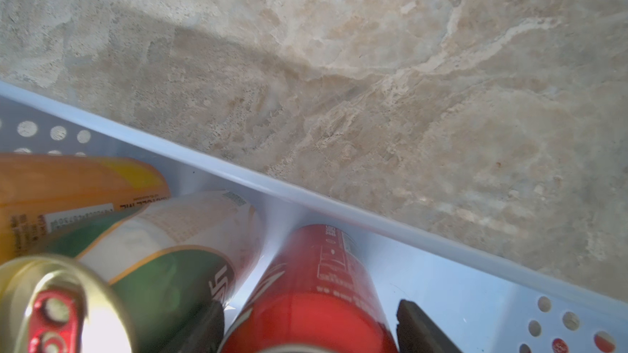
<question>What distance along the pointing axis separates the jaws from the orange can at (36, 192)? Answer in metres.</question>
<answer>0.024 m.</answer>
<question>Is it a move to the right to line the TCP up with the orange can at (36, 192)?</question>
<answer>No.</answer>
